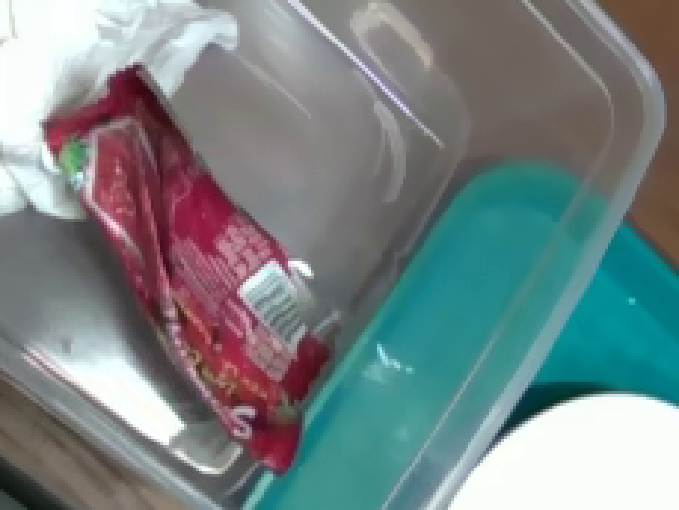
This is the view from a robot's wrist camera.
For this image, determine the depth of the surface at (158,330). In centimetres, please. Reply in plain English.
=> Maybe 29.3 cm.
distance from camera to the surface at (126,185)? In centimetres, please. Reply in plain English.
=> That's 28.0 cm.
Would you say the surface at (656,13) or the surface at (212,197) is farther from the camera? Reply in plain English.
=> The surface at (656,13) is more distant.
How far away does the surface at (641,372) sit from the point where this was shot? In centimetres, please. Reply in plain English.
=> Looks like 43.3 cm.
How far is the surface at (372,111) from where the picture was taken? In centimetres, please. Reply in plain English.
=> 37.2 cm.
Estimate, in the real 3D scene, the distance from the surface at (212,197) to the surface at (641,372). In centimetres, please. Reply in plain English.
=> 22.4 cm
How far is the surface at (378,60) from where the picture was taken? In centimetres, please. Reply in plain English.
=> 37.1 cm.
Determine the distance from the surface at (378,60) to the surface at (158,330). In centimetres, please. Reply in plain English.
=> approx 14.3 cm
